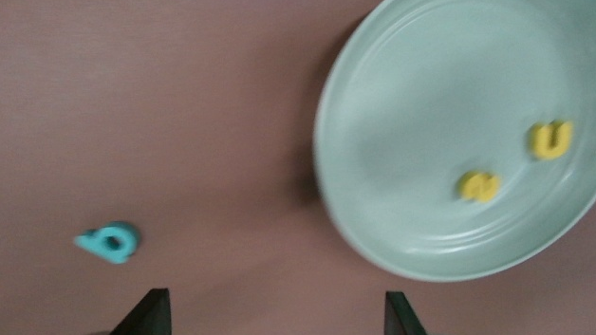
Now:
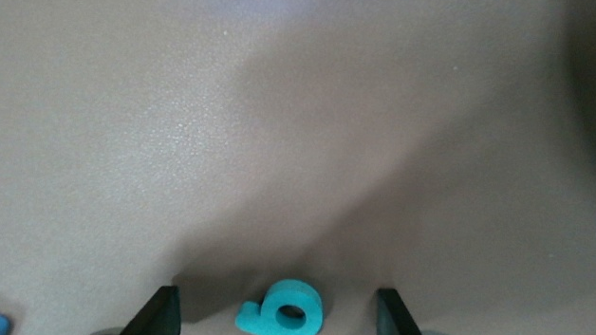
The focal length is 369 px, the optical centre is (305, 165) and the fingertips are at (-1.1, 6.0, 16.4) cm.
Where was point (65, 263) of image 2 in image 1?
out of view
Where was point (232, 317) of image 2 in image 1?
[74, 237]
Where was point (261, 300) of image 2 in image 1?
[94, 230]
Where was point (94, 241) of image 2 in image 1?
out of view
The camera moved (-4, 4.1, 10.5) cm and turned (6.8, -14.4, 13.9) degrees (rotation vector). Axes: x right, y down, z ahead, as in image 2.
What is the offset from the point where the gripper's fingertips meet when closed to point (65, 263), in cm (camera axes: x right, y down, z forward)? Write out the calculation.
Same point in image 1: out of view, so can't triangulate
Depth by eye ≈ 15.1 cm
Right of the camera ≈ -10.0 cm
Down from the camera ≈ 4.1 cm
Offset = (right, down, depth) − fingertips = (-10.0, 4.1, 15.1) − (-1.1, 6.0, 16.4) = (-8.9, -1.9, -1.3) cm
Between the fingers? no
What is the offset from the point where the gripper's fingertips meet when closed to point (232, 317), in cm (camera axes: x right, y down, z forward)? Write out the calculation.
Same point in image 1: (74, 237)
Lens distortion: small, but there's too little parallax to triangulate reliably
Depth by eye ≈ 15.0 cm
Right of the camera = (x − centre x) × depth ÷ focal length = (232 − 305) × 15.0 ÷ 369 = -3.0 cm
Down from the camera = (y − centre y) × depth ÷ focal length = (317 − 165) × 15.0 ÷ 369 = 6.2 cm
Offset = (right, down, depth) − fingertips = (-3.0, 6.2, 15.0) − (-1.1, 6.0, 16.4) = (-1.9, 0.2, -1.4) cm
Between the fingers? yes
